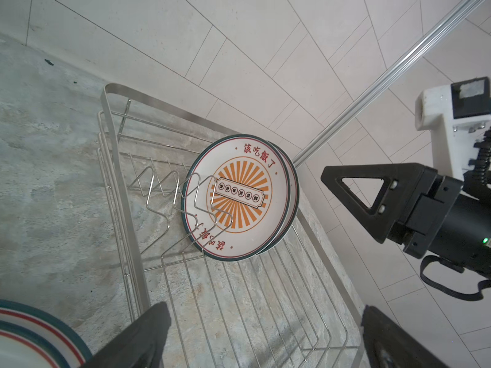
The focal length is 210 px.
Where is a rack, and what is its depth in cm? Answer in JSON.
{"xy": [268, 309], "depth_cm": 36.3}
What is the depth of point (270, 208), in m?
0.29
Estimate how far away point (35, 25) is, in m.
0.33
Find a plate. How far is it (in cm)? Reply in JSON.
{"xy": [245, 164], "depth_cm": 32.4}
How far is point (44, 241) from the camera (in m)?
0.21
